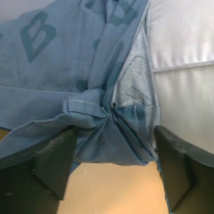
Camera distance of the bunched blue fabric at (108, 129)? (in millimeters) 143 millimetres.
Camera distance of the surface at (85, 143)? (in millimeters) 154 millimetres.
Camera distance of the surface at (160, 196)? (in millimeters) 536 millimetres.
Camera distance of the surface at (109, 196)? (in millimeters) 424 millimetres.
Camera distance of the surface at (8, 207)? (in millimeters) 67 millimetres.
